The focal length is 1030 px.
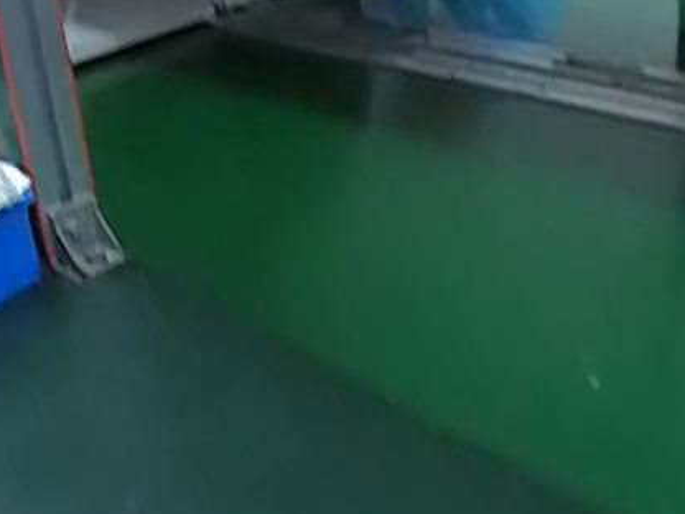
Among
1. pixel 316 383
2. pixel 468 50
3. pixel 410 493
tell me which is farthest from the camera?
pixel 468 50

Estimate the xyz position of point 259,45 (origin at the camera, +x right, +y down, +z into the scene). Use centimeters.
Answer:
(-10.7, -27.2, 130.1)

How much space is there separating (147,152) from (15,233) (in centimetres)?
72.3

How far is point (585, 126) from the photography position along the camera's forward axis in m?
1.733

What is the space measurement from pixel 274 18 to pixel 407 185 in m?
0.515

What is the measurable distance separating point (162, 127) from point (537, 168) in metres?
0.732

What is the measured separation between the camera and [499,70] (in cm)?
101.3

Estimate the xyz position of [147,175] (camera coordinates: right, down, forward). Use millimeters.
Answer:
(-262, -109, 1355)

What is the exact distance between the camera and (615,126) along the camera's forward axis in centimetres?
173.6

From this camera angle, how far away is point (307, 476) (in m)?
0.485

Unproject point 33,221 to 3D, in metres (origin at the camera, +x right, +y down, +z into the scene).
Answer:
(-0.191, -0.022, 0.622)

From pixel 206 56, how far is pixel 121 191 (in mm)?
223

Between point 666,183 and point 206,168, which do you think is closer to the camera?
point 206,168

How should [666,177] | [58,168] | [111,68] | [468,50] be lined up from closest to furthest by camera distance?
1. [58,168]
2. [468,50]
3. [111,68]
4. [666,177]

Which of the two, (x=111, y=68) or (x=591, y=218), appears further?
(x=591, y=218)

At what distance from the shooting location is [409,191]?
5.715 feet

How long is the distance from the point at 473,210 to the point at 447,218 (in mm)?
53

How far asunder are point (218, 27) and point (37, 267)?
0.670 meters

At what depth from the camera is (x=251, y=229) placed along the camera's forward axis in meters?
1.522

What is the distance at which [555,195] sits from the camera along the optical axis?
1.779 meters

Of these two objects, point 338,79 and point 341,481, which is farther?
point 338,79

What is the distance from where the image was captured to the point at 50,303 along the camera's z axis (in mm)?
642

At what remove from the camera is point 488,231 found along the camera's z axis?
6.024ft
